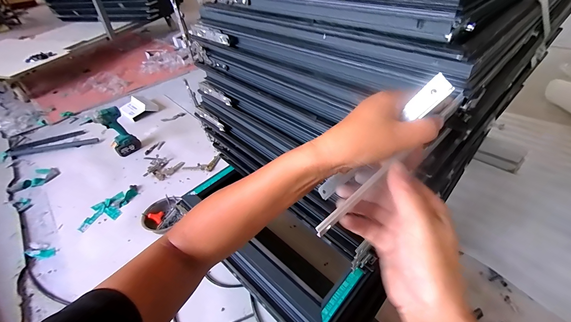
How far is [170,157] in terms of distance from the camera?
1.394 m

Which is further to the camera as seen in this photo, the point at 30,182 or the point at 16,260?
the point at 30,182

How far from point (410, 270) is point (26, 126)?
96.98 inches

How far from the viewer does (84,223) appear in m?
1.101

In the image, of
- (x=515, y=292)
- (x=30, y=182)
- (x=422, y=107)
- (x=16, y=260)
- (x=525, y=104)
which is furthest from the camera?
(x=525, y=104)

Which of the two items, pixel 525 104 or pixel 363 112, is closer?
pixel 363 112

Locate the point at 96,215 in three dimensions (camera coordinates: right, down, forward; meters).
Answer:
(-0.816, 0.233, 1.132)

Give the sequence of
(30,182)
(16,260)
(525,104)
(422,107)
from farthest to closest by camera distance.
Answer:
(525,104), (30,182), (16,260), (422,107)

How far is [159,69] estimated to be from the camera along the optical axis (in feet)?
7.902

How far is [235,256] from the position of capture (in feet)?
2.018

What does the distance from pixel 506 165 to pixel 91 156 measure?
6.932ft

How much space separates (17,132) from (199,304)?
6.251ft

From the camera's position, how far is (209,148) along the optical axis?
1.378 meters

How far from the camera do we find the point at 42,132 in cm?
175.6

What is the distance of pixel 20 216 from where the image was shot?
1.165m

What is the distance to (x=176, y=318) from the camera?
2.576 ft

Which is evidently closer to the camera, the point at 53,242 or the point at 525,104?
the point at 53,242

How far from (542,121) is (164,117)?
2.166 metres

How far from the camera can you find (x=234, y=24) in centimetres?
50.3

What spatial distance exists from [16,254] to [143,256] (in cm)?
116.9

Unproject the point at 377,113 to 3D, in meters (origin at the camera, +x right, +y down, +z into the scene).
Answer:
(0.085, -0.044, 0.243)

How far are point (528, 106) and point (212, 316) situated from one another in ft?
6.205

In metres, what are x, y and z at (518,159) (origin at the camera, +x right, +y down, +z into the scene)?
(1.011, -0.005, 1.137)
